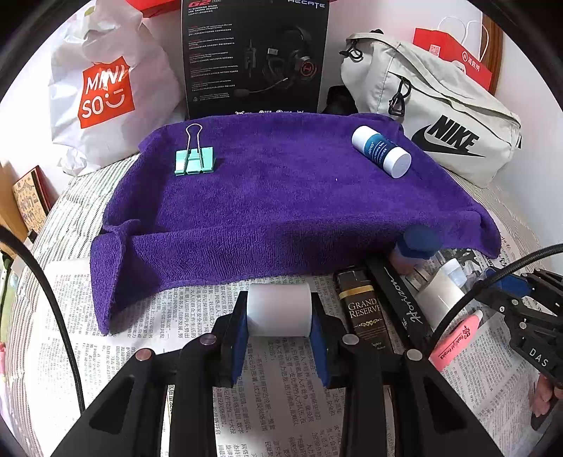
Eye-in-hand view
[request] Find the distance between the spot at 397,103 and the camera. I need it in cm.
[reply] Approximately 22.6cm.
[request] Which one is less deep in the scene, the purple towel located at 281,211 or the blue-and-white bottle located at 381,151?
[reply] The purple towel.
[request] what depth is the Nike pouch located at 440,116 at
I need it in cm.
[reply] Approximately 21.0cm.
[request] What's the distance from my viewpoint to the spot at 114,280? I need it in cm.
[reply] Approximately 9.3cm.
[request] Please tell me the depth of the newspaper located at 274,404 as seen from the camera. I need it in cm.
[reply] Approximately 8.9cm.
[request] As seen in the photo, which lies farther from the camera: the white cylinder located at 279,309 or the green binder clip located at 194,160?
[reply] The green binder clip.
